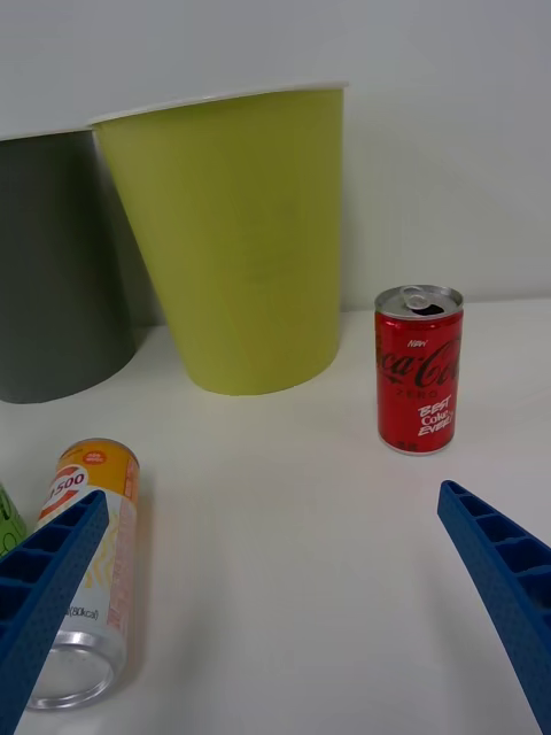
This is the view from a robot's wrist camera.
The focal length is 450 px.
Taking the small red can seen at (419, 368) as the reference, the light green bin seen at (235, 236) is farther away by 5.4 cm.
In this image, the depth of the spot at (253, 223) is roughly 31.9 cm.
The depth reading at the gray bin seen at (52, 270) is 39.0 cm.
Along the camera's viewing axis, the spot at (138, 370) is 47.5 cm out.
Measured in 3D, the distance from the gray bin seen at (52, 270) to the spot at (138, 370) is 13.2 cm.
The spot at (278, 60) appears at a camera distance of 42.2 cm.
